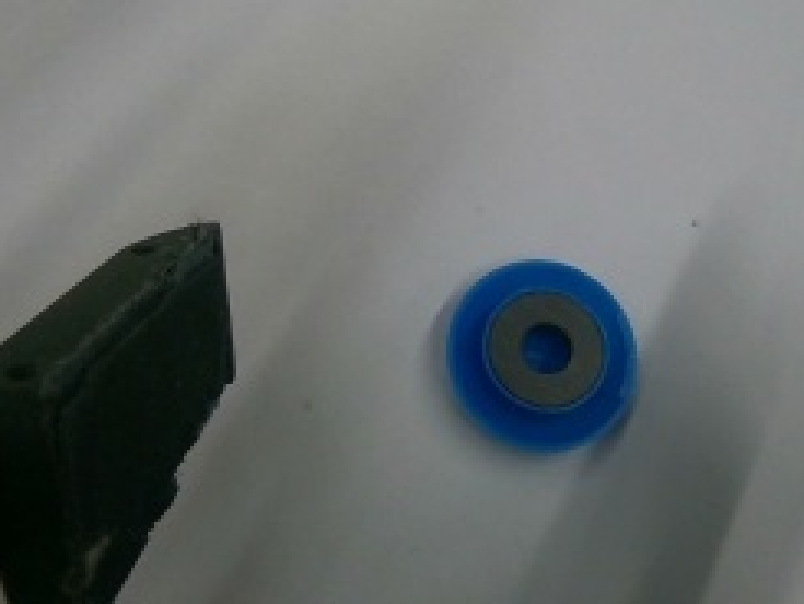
1. gripper aperture needed for the blue disc at (539, 346) (millimetres)?
~29 millimeters.
2. How far does the camera sit from the blue disc at (539, 346) (millimetres)?
~112 millimeters.
